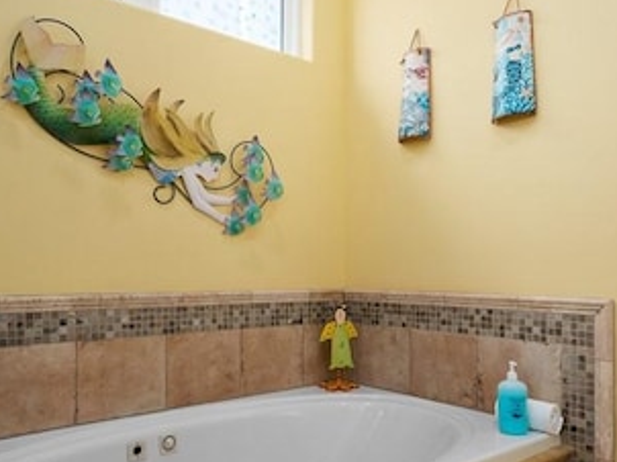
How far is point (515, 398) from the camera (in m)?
1.846
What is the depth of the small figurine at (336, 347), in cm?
249.4
